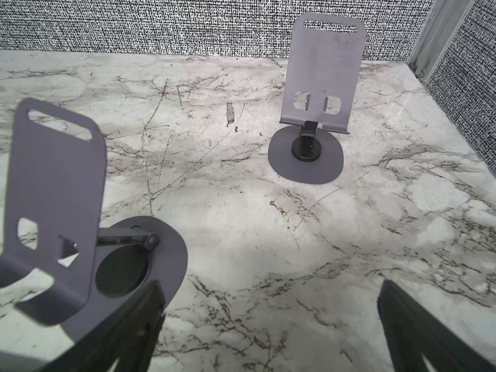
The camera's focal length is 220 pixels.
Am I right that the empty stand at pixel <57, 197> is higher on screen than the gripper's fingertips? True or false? True
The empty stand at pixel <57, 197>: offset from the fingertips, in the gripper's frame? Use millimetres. 101 left, 32 up, 22 forward
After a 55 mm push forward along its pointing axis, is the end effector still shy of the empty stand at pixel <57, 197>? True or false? False
